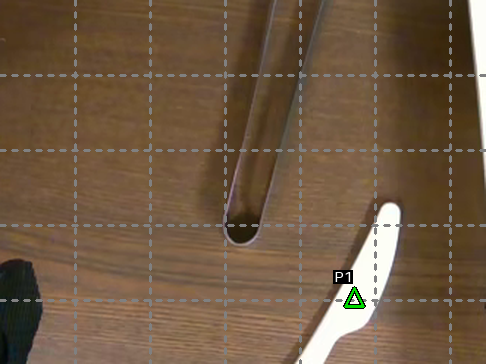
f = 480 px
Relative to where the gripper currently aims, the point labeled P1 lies 2 in to the right and 6 in down.
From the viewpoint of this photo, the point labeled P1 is 11 in away.
